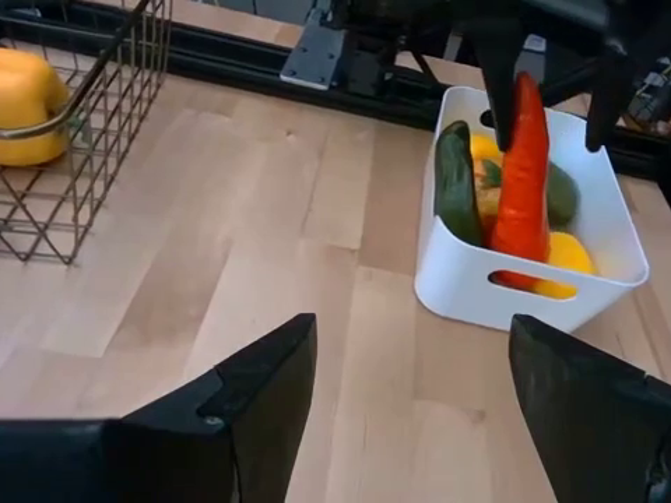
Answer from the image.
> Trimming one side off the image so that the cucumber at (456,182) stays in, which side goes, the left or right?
Left.
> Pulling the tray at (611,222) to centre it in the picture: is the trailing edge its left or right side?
Right.
